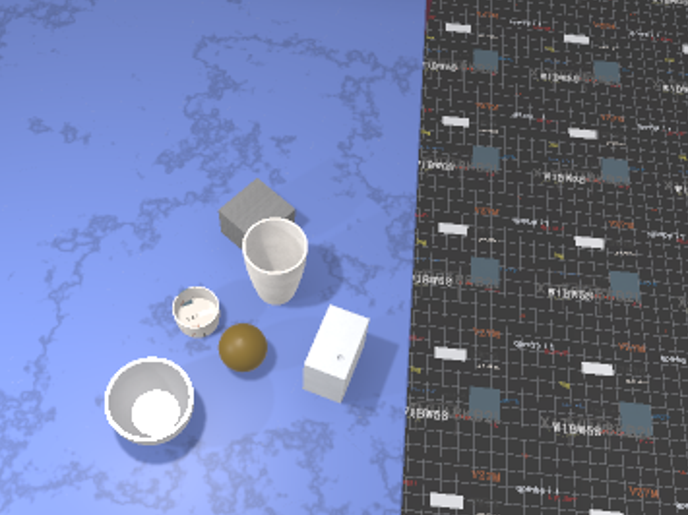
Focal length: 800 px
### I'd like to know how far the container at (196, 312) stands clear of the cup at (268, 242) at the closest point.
1.8 inches

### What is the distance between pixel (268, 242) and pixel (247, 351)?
5.5 inches

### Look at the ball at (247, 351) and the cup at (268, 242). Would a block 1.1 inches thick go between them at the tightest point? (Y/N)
Y

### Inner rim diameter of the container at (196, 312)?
2.0 inches

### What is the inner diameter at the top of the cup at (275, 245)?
2.7 inches

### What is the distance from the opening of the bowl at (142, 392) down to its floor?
1.9 inches

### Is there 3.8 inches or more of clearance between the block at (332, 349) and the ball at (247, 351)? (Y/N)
N

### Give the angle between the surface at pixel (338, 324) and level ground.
0°

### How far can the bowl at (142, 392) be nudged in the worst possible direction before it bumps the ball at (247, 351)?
1.8 inches

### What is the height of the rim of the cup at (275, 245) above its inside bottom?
3.9 inches

